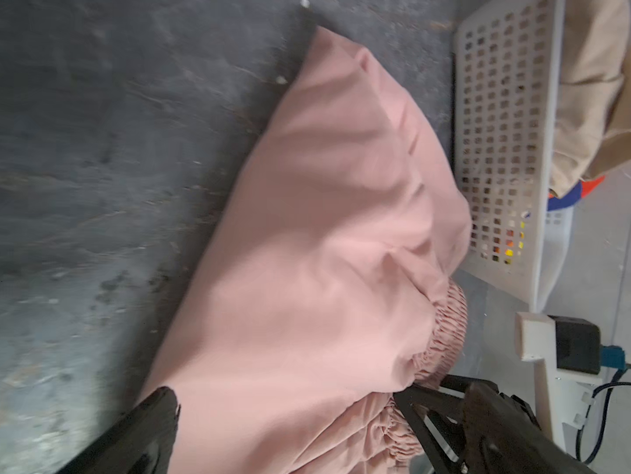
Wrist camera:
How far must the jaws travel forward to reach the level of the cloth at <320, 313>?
approx. 2.4 in

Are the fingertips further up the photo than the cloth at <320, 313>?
no

